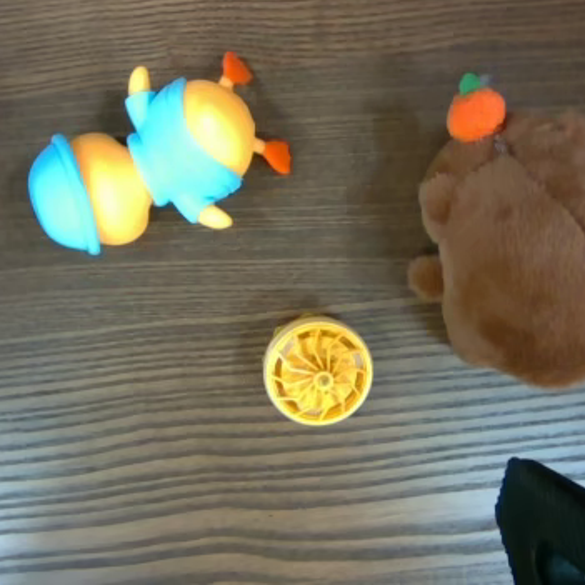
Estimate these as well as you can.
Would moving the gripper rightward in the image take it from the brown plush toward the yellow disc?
no
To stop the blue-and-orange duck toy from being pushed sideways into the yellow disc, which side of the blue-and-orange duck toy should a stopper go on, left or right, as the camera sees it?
right
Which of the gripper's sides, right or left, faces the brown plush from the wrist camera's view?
right
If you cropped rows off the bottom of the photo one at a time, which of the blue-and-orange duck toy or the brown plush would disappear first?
the brown plush
